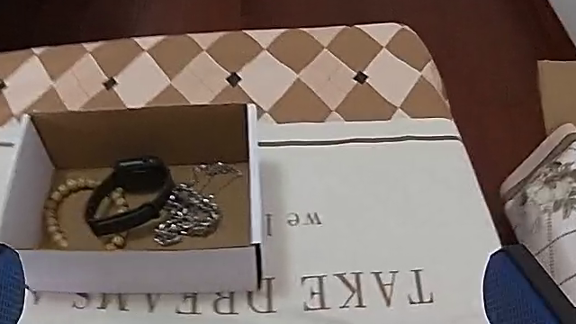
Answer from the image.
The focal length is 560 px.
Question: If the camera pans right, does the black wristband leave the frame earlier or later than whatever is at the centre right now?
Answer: Earlier.

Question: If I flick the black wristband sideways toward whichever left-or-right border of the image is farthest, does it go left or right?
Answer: Right.

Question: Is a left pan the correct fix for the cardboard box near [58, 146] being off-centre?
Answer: Yes.

